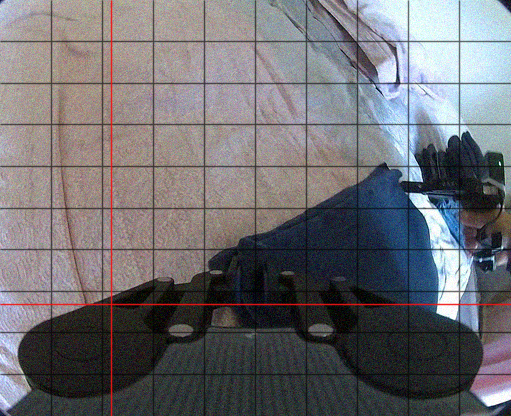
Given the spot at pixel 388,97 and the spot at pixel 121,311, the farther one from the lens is the spot at pixel 388,97.
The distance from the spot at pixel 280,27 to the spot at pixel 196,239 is 56.3 cm.
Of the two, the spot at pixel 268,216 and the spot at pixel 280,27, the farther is the spot at pixel 280,27.
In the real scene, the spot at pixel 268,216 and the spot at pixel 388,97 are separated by 66.1 cm, point to point.
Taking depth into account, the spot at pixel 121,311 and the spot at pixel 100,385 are 3.1 cm apart.
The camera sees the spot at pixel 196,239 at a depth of 15.7 cm.
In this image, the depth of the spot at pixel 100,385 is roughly 3.4 cm.
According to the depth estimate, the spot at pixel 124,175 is 15.4 cm from the camera.
